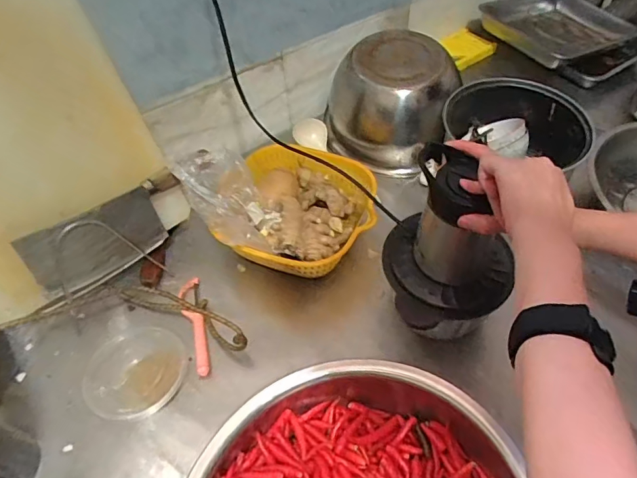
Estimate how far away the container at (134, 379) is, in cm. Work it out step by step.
Endpoints: (84, 373), (186, 373)
Actual size ≈ 12.0 cm
Apparent size = 186 - 84 = 102 px
Focal length ≈ 470 px
Depth = focal length × actual size / apparent size = 470 × 12.0 / 102 = 55.3 cm
